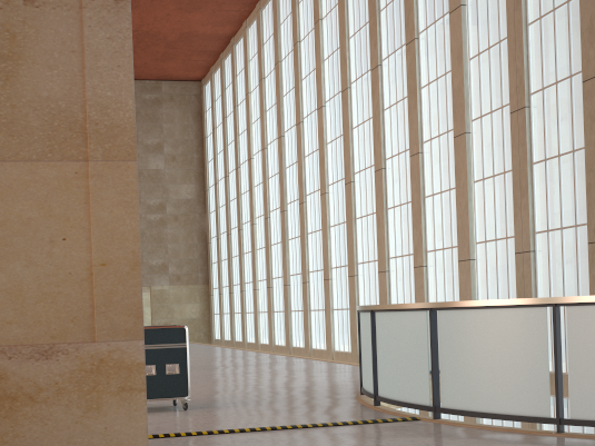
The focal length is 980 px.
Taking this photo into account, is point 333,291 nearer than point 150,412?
No

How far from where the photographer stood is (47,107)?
11272 millimetres

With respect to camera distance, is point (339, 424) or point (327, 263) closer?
point (339, 424)

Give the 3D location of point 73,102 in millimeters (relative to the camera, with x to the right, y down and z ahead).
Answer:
(-2548, -1358, 11358)

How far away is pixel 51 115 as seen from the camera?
11.3 m

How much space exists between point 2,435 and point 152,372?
675 cm

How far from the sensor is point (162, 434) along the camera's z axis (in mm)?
13735

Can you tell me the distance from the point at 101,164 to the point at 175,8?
41.5 meters

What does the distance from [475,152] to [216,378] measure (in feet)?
30.7

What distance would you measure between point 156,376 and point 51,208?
6824 mm

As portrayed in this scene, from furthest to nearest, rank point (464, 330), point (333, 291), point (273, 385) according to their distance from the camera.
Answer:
point (333, 291), point (273, 385), point (464, 330)

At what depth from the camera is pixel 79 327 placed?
11.1m

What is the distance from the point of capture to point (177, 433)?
1380 cm

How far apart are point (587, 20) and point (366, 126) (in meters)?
14.6

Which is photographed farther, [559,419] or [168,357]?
[168,357]

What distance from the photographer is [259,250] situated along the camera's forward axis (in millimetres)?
52128

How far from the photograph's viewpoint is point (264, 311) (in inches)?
2022

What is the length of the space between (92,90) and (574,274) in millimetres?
14229

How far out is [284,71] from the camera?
154 feet

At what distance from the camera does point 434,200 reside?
3002 cm

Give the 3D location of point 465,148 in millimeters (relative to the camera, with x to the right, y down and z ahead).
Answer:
(4629, -2027, 27603)

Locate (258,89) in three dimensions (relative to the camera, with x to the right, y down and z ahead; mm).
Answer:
(-2021, -6830, 51731)

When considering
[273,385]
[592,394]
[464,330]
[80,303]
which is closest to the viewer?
[80,303]
